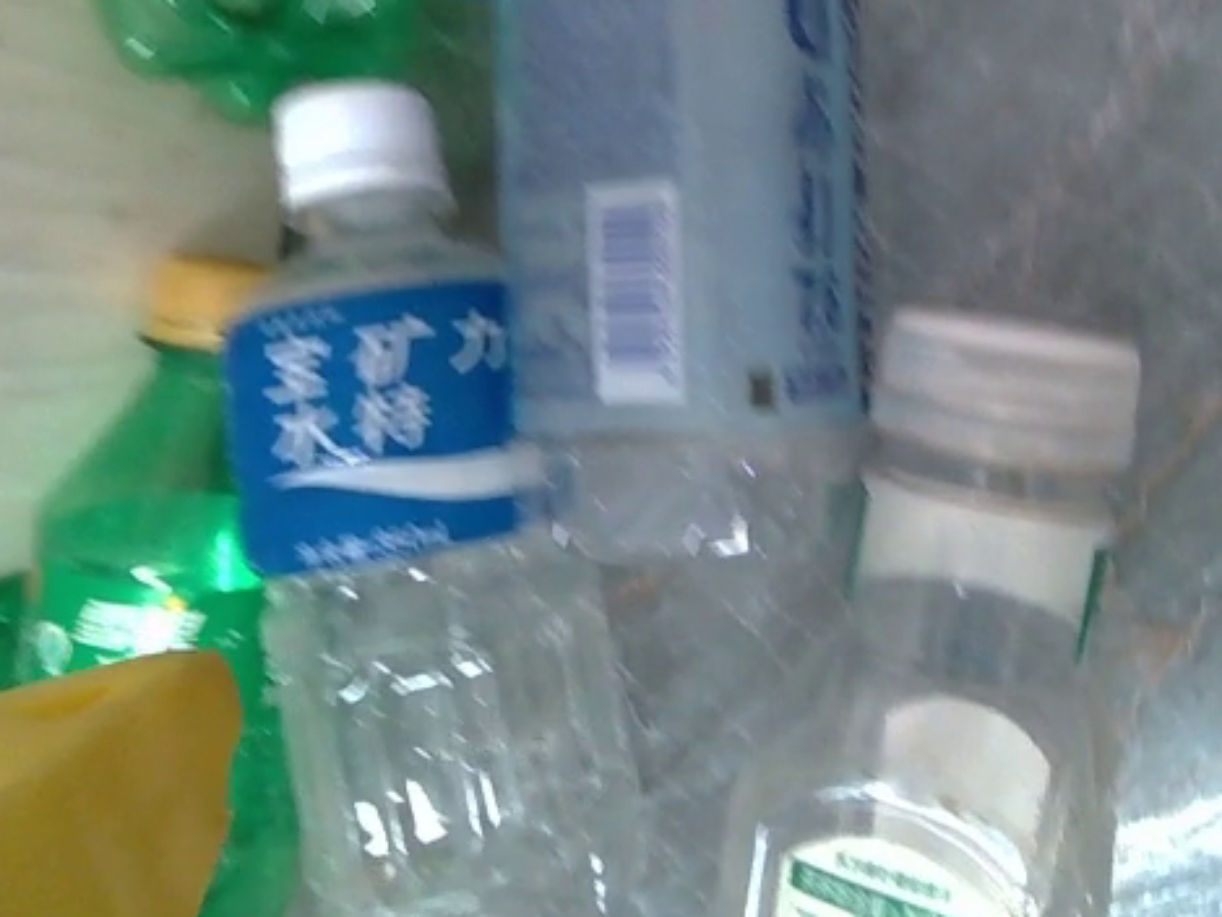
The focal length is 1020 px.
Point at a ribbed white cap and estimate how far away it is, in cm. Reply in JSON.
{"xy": [355, 134], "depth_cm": 19.2}
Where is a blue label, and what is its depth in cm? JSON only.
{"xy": [371, 420], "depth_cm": 17.1}
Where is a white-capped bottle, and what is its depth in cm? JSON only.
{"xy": [436, 636], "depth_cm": 17.3}
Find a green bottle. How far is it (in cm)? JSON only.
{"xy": [142, 566], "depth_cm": 20.1}
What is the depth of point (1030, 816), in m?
0.151
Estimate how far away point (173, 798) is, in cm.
8.4
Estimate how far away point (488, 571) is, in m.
0.177
